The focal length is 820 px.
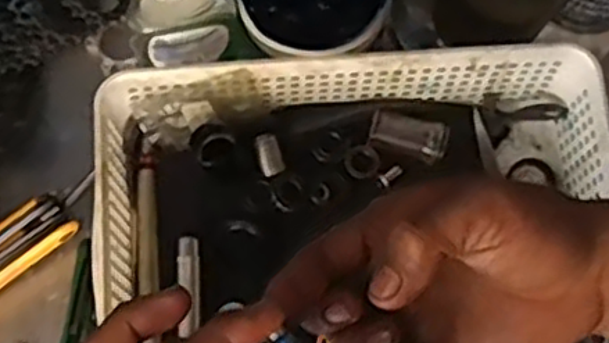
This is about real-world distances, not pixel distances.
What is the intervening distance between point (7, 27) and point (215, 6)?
172mm

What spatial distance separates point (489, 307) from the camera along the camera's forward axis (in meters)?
0.364

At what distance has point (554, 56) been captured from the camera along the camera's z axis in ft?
1.825

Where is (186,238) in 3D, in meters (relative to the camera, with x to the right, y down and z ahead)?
(-0.081, 0.046, 0.560)

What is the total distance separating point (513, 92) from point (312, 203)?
0.539 ft

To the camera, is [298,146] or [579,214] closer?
[579,214]

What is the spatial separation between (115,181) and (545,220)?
325mm

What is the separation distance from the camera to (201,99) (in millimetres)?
556

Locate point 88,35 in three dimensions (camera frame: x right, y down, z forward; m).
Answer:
(-0.162, -0.101, 0.616)

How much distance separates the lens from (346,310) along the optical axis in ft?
1.141

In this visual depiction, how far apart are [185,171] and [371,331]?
25.8 centimetres

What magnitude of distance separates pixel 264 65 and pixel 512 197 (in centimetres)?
25.3

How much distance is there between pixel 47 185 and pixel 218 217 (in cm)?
13.0

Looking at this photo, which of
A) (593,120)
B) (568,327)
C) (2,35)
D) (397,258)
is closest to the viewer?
(397,258)

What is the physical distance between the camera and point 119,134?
561 mm

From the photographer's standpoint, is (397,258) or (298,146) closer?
(397,258)

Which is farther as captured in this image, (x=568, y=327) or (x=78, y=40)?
(x=78, y=40)

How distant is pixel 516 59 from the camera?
1.820ft

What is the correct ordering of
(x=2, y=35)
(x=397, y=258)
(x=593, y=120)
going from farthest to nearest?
(x=2, y=35) → (x=593, y=120) → (x=397, y=258)

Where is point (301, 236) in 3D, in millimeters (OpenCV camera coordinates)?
(-2, 46, 571)

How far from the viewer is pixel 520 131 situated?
61.3cm

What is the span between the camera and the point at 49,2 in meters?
0.615

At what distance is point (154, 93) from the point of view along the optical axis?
54.9 cm
